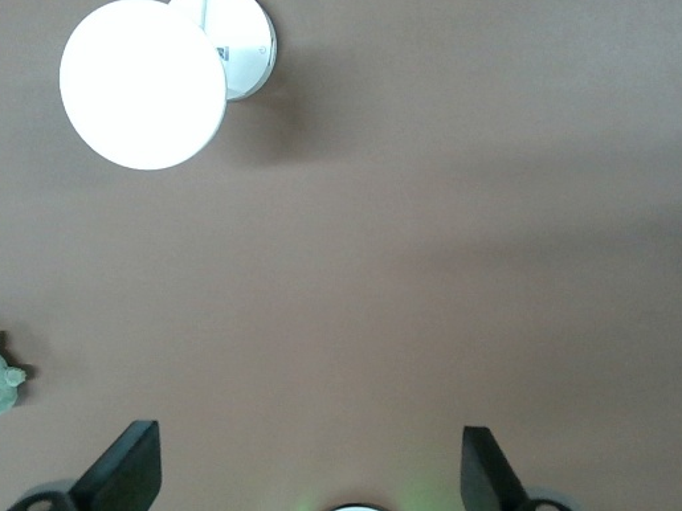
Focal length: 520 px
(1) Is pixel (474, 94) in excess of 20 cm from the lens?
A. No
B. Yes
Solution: B. Yes
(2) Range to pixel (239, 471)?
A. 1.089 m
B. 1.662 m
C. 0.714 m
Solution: C. 0.714 m
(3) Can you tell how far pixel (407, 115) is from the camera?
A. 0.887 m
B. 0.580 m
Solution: B. 0.580 m
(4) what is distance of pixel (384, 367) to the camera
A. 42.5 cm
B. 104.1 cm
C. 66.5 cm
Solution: C. 66.5 cm
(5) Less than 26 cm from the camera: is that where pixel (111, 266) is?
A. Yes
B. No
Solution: B. No
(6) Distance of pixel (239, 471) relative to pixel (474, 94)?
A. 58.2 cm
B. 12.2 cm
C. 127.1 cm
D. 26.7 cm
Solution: A. 58.2 cm
